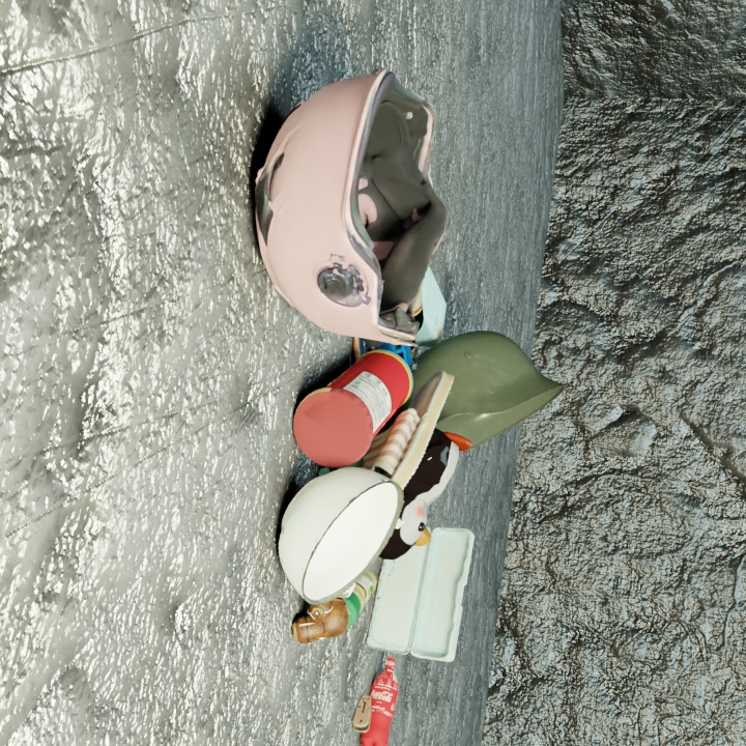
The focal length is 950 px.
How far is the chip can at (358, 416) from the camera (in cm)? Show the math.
Edges: (391, 352), (310, 459)
True span parallel to the image plane: about 15.5 cm
Apparent span = sqrt((391 - 310)^2 + (459 - 352)^2) = 134 px
Distance = focal length * true span / apparent span = 950 * 15.5 / 134 = 109.9 cm
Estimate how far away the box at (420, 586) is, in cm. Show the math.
Edges: (437, 527), (415, 657)
True span parallel to the image plane: about 19.7 cm
Apparent span = sqrt((437 - 415)^2 + (657 - 527)^2) = 132 px
Distance = focal length * true span / apparent span = 950 * 19.7 / 132 = 141.8 cm
